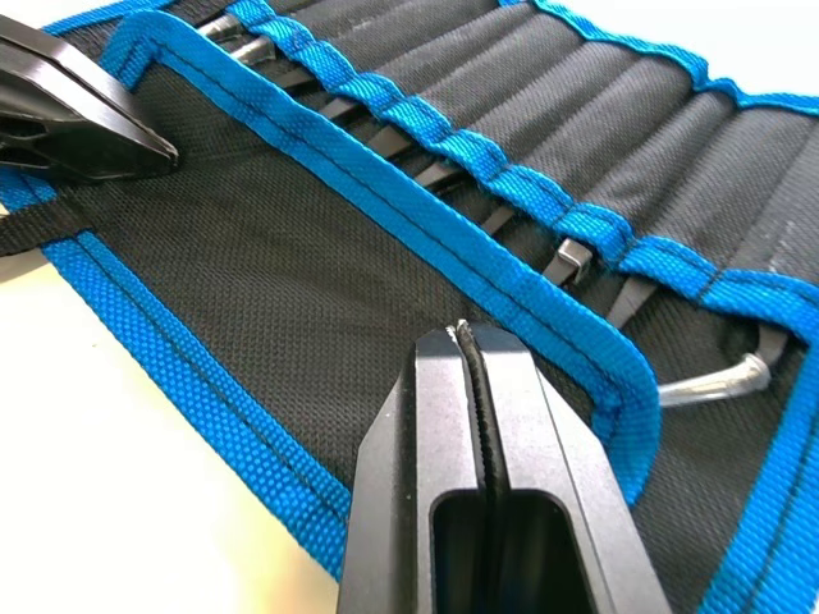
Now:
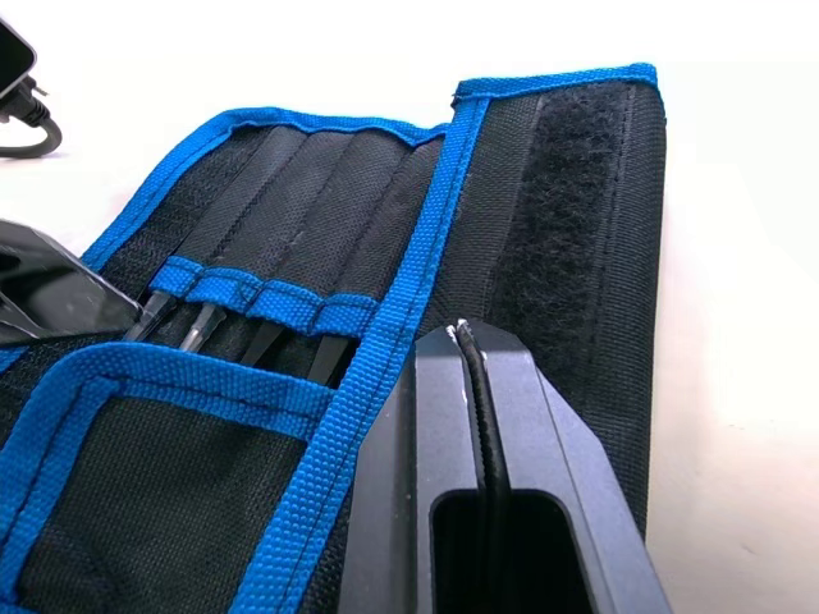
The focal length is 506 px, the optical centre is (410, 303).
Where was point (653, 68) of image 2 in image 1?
out of view
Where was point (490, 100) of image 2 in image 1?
out of view
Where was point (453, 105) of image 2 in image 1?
out of view
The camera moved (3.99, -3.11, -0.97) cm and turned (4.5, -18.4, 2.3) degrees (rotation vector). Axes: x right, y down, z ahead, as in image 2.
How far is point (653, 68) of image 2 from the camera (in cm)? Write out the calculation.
In image 1: out of view, so can't triangulate
Depth ≈ 14.8 cm
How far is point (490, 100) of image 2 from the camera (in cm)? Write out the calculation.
In image 1: out of view, so can't triangulate
Depth ≈ 15.6 cm
